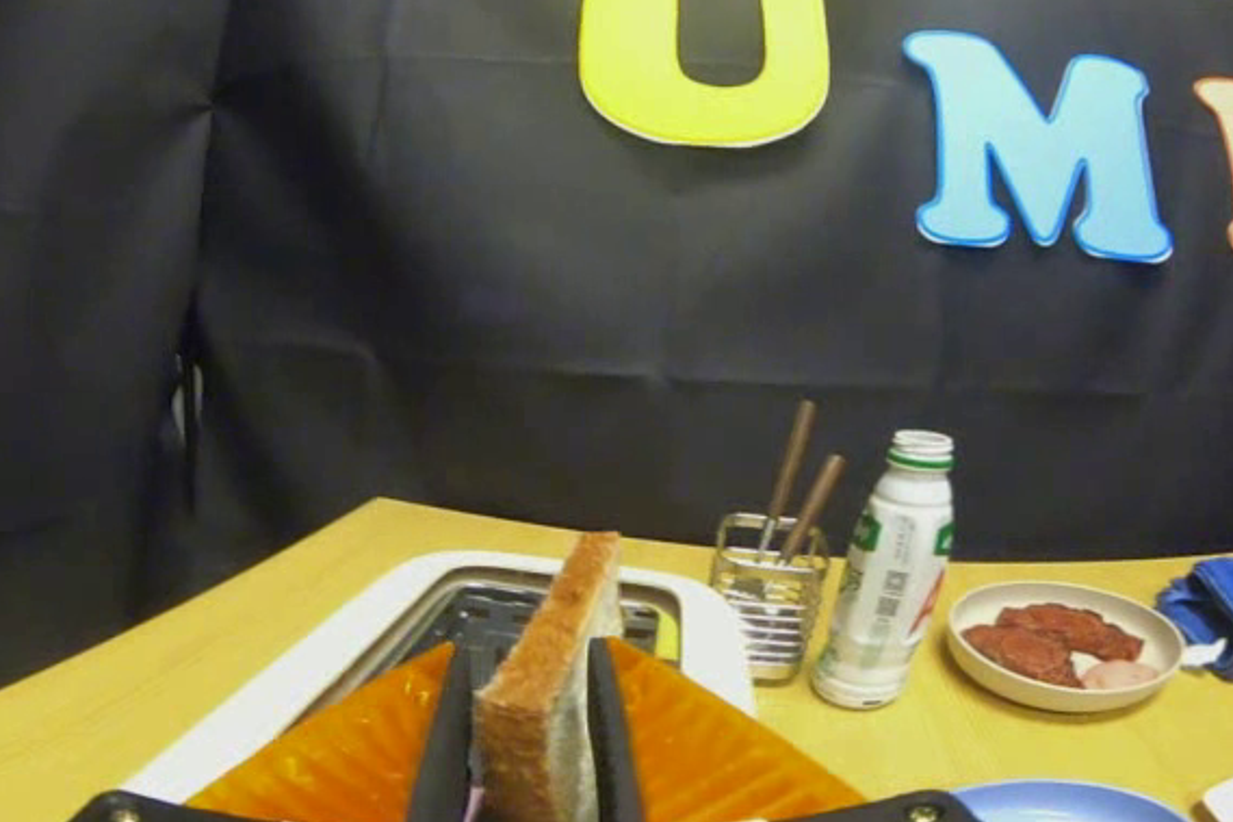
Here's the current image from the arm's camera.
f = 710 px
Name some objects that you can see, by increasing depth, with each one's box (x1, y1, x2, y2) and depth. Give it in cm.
- white bottle: [810, 429, 953, 709]; 36.8 cm
- red meat slice: [962, 622, 1081, 688]; 37.3 cm

